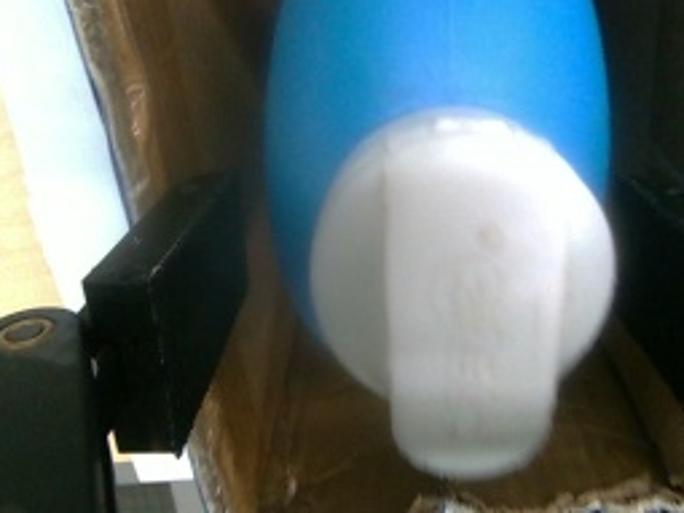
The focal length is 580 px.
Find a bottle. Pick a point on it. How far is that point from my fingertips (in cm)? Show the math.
Where the fingertips would meet: at (417, 229), depth ~ 11.4 cm
Bottle: at (392, 264), depth ~ 4.8 cm
Ahead = object depth - fingertip depth = 4.8 - 11.4 = -6.6 cm
Right of the fingertips ~ -0.8 cm
Down from the fingertips ~ -0.1 cm
Distance = sqrt(ahead**2 + right**2 + down**2) = sqrt((-6.6)**2 + (-0.8)**2 + (-0.1)**2) = 6.6 cm
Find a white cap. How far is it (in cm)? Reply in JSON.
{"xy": [465, 264], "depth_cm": 4.7}
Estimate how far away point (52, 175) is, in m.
0.271
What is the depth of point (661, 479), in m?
0.097
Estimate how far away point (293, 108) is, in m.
0.073
